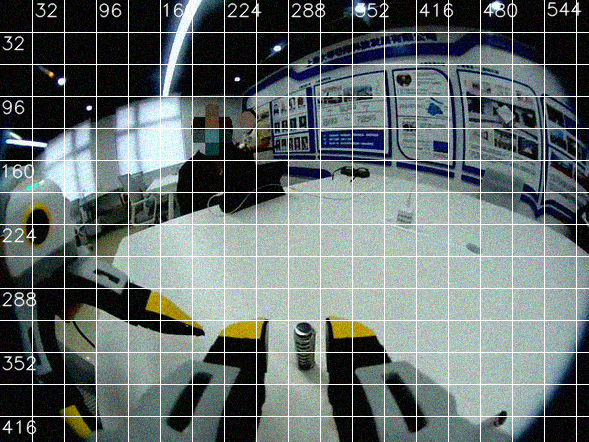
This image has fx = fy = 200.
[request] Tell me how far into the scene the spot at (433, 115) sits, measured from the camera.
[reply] 133.8 cm
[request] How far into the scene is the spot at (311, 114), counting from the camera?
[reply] 257.7 cm
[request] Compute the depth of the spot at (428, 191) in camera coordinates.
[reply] 66.4 cm
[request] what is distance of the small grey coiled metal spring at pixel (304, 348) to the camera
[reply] 12.1 cm
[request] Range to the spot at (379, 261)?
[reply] 27.8 cm
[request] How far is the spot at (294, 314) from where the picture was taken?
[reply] 19.8 cm
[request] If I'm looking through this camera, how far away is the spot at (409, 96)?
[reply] 144.2 cm
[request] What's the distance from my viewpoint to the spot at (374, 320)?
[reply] 17.7 cm
